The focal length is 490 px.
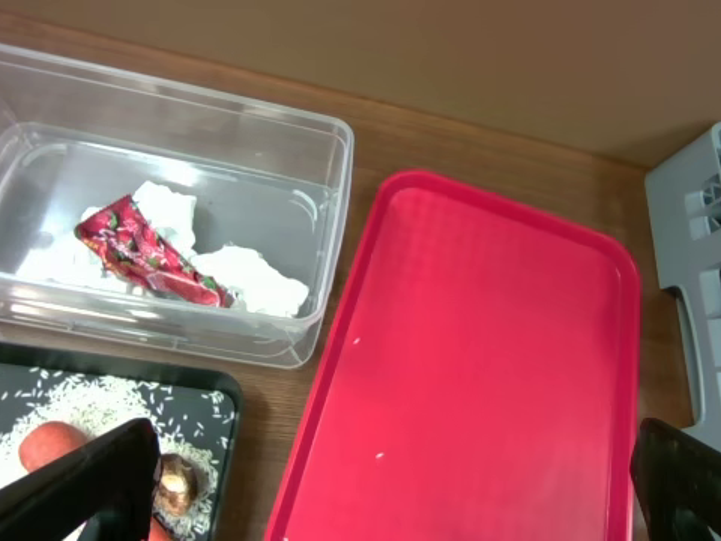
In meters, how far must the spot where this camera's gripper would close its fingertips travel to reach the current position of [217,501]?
0.34

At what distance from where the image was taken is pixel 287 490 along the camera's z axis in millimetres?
386

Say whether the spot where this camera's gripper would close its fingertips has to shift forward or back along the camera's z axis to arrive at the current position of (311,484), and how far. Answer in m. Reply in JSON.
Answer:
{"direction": "forward", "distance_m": 0.302}

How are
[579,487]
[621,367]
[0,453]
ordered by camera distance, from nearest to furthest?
1. [0,453]
2. [579,487]
3. [621,367]

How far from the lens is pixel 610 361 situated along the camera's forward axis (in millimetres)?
474

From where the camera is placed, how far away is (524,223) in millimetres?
524

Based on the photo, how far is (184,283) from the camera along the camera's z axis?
1.349 ft

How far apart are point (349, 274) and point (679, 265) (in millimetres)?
358

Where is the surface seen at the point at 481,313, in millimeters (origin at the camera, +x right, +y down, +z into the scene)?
(121, 42, 476)

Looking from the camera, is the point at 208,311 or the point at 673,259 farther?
the point at 673,259

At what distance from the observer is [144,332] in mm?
418

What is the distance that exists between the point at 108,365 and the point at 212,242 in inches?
5.34

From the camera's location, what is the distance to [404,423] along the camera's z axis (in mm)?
425

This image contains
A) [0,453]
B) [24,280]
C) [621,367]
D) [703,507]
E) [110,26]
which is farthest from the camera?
[110,26]

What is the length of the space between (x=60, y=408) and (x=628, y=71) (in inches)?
23.40

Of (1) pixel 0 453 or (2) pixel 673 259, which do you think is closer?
(1) pixel 0 453

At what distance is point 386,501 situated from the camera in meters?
0.40

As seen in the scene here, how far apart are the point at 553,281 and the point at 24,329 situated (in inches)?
19.15

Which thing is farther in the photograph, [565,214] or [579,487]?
[565,214]

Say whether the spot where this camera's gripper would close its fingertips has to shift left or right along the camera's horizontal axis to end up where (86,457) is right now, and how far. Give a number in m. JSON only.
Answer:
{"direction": "left", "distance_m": 0.049}

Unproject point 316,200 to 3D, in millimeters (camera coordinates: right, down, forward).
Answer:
(-43, -70, 497)

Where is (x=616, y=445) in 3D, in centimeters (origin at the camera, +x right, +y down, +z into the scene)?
(24.3, 16.6, 44.1)

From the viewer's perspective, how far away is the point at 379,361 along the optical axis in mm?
444

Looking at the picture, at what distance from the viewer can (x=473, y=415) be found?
435mm

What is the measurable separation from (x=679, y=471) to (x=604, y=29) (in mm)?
475

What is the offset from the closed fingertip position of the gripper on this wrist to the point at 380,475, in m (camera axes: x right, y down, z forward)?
(0.011, 0.137, 0.311)

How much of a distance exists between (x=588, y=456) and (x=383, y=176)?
0.34 m
